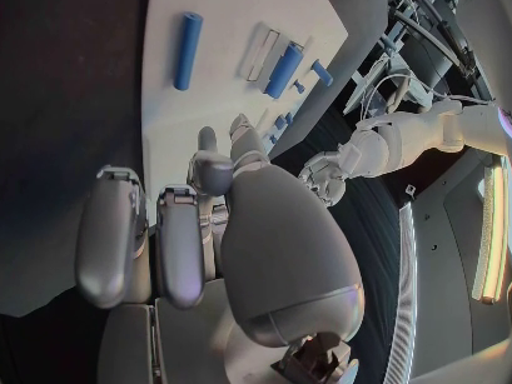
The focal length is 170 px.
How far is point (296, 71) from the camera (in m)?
0.249
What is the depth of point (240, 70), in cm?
18.0
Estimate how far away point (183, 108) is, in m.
0.166
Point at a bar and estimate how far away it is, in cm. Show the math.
Pixel: (185, 49)
Opposite edges: (181, 91), (193, 13)
Span in pixels = √((193 − 181)² + (91 − 13)²) = 79 px
Physical span ≈ 5.1 cm
Depth = focal length × physical span ÷ span in pixels = 170 × 5.1 ÷ 79 = 11.0 cm
